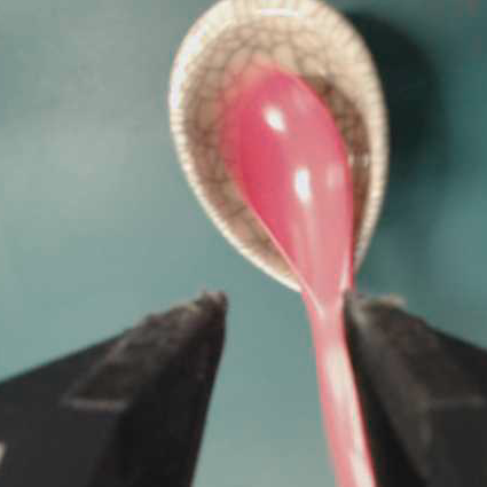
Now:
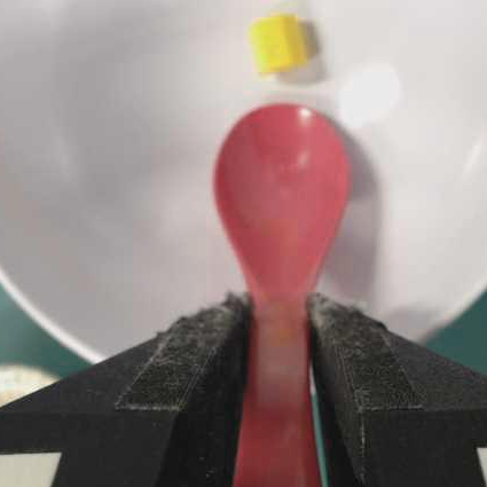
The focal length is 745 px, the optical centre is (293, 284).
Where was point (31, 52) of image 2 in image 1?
out of view
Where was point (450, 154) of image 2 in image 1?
out of view
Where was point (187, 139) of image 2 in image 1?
out of view
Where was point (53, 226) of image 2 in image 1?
out of view
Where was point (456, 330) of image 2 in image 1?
out of view
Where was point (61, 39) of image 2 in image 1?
out of view
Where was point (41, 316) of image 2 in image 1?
out of view
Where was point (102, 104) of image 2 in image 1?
out of view
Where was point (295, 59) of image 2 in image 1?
out of view
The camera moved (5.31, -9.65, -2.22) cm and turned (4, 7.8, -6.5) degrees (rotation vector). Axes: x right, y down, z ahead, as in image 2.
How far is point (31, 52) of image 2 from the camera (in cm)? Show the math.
In image 1: out of view, so can't triangulate
Depth ≈ 20.3 cm
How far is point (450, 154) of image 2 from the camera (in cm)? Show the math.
In image 1: out of view, so can't triangulate
Depth ≈ 20.0 cm
